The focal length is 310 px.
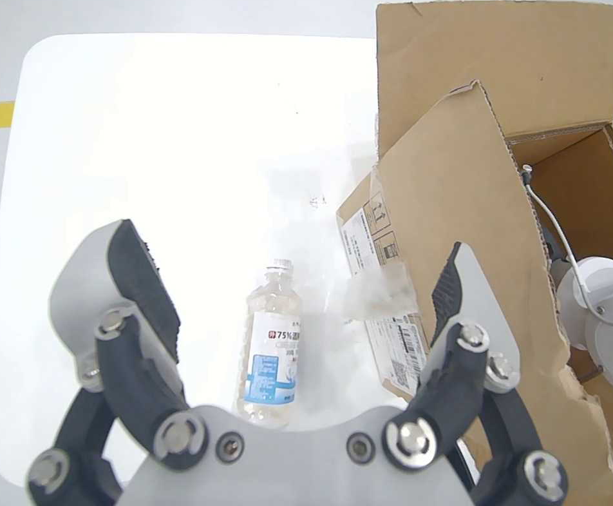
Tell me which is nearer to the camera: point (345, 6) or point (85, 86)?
point (85, 86)

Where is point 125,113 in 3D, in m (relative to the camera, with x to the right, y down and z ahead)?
(-0.270, -0.206, 0.428)

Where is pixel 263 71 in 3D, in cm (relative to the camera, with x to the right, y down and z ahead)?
(-6.8, -28.4, 45.6)

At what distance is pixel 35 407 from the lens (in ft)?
1.127

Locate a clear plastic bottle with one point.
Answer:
[275,350]

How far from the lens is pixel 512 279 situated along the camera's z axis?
15.7 centimetres

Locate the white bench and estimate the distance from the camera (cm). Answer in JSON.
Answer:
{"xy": [156, 144], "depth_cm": 42.6}

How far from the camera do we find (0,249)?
1.177 feet

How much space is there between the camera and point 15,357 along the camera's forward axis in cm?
34.5

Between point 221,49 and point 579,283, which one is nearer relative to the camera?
point 579,283

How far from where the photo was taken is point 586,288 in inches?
9.40

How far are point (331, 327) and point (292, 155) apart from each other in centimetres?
25.5

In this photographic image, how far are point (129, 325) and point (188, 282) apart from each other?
13.73 inches

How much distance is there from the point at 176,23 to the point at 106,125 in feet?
0.667

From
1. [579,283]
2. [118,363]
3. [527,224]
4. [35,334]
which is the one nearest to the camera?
[118,363]

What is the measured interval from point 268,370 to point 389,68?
31.7 cm

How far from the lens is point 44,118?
0.392 m

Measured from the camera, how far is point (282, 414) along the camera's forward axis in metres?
0.357

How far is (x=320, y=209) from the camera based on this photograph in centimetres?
44.9
